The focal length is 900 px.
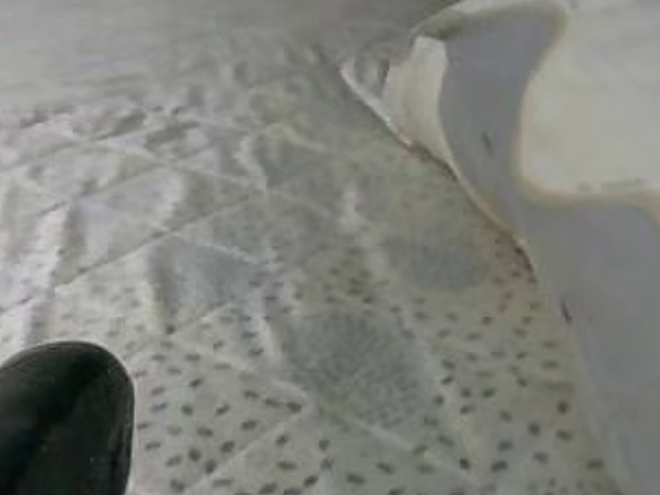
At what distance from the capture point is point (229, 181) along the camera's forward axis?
26.74 inches

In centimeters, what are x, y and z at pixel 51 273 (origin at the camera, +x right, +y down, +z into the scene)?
(-16.9, 1.7, 55.3)

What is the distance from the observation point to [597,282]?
0.384m

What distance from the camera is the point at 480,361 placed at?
0.457 m

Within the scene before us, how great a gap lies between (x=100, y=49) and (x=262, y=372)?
2.226 feet

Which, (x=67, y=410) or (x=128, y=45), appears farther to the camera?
(x=128, y=45)

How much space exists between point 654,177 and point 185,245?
311 millimetres

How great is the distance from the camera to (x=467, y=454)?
39.1cm

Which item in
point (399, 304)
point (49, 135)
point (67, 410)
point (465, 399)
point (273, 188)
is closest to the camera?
point (67, 410)

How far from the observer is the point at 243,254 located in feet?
1.867

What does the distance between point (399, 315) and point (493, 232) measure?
0.128 metres

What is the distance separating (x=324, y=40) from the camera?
103.0cm

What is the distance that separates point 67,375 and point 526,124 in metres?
0.417

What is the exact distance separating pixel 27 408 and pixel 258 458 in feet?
1.046

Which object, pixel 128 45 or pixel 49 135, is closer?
pixel 49 135

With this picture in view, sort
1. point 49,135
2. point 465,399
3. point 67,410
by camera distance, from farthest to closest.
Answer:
point 49,135, point 465,399, point 67,410

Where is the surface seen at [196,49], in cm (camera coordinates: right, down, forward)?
(-14.5, -21.4, 101.7)

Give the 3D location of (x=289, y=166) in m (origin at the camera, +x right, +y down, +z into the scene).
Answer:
(-0.031, -0.061, 0.705)

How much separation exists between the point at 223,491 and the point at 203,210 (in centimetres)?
29.7

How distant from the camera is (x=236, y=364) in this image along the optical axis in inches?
17.95

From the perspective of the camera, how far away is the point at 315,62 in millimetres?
952

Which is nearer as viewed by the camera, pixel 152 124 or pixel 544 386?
pixel 544 386

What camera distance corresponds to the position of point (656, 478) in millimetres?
326
